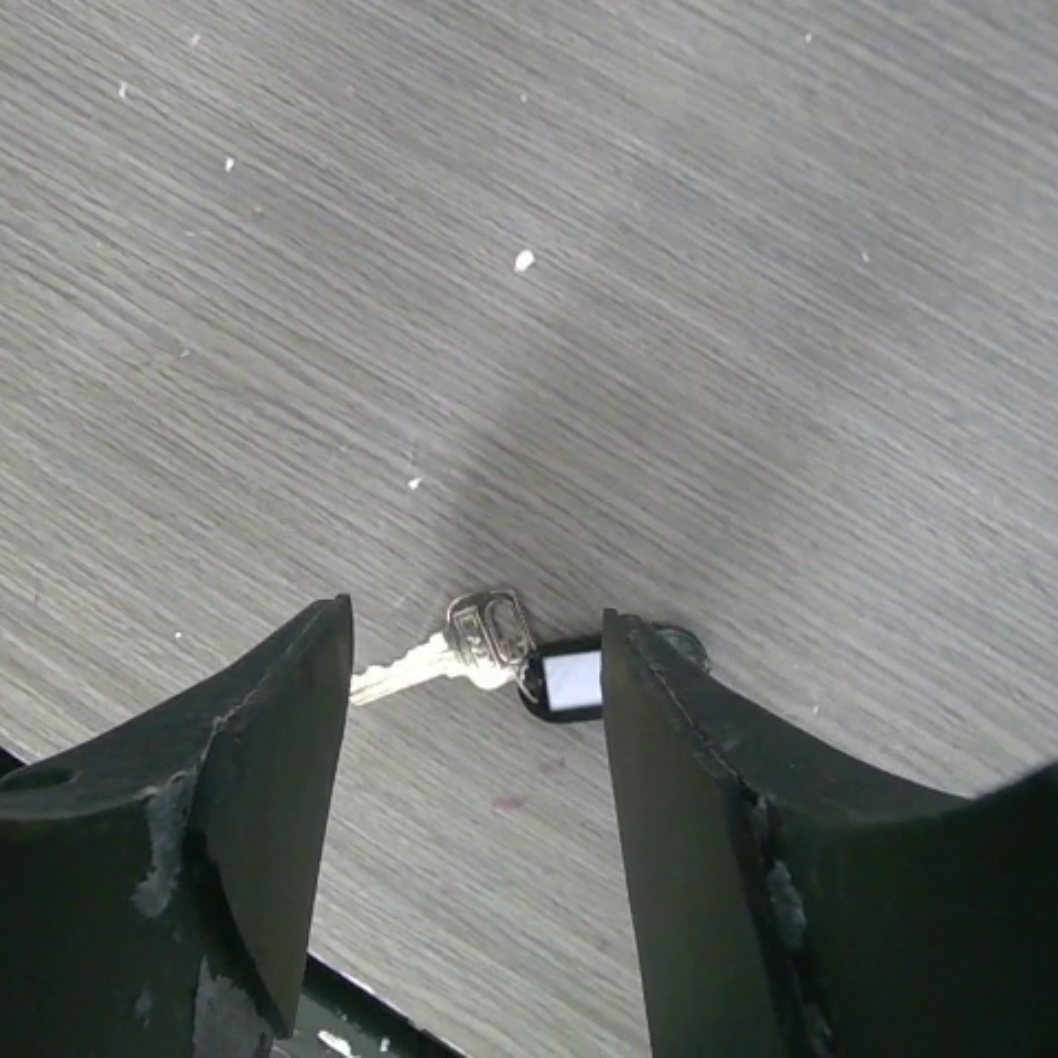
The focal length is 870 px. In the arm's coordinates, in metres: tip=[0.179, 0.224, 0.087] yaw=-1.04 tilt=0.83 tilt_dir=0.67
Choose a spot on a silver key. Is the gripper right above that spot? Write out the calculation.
Silver key: at (481, 644)
Where the gripper would land: (517, 584)
Error right in the image ~ -0.008 m
Error up in the image ~ -0.016 m
Image right, in the arm's axes = (cos(yaw), sin(yaw)) = (cos(-1.04), sin(-1.04)) = (0.506, -0.862)
Image up, in the arm's axes = (-sin(yaw), cos(yaw)) = (0.862, 0.506)
Move = error right * image right + error up * image up = -0.008 * (0.506, -0.862) + (-0.016) * (0.862, 0.506) = (-0.018, -0.001) m
Target = tip + move = (0.179, 0.224) + (-0.018, -0.001) = (0.161, 0.223) m
Distance to move = sqrt((-0.018)**2 + (-0.001)**2) = 0.018 m
Lined up (within 0.02 m)? 0.018 < 0.02, so yes
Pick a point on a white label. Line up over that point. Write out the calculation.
White label: at (569, 673)
Where the gripper would land: (517, 584)
Error right in the image ~ 0.014 m
Error up in the image ~ -0.022 m
Image right, in the arm's axes = (cos(yaw), sin(yaw)) = (cos(-1.04), sin(-1.04)) = (0.506, -0.862)
Image up, in the arm's axes = (-sin(yaw), cos(yaw)) = (0.862, 0.506)
Move = error right * image right + error up * image up = 0.014 * (0.506, -0.862) + (-0.022) * (0.862, 0.506) = (-0.012, -0.023) m
Target = tip + move = (0.179, 0.224) + (-0.012, -0.023) = (0.167, 0.201) m
Distance to move = sqrt((-0.012)**2 + (-0.023)**2) = 0.026 m
Lined up before moving (within 0.02 m)? 0.026 >= 0.02, so no
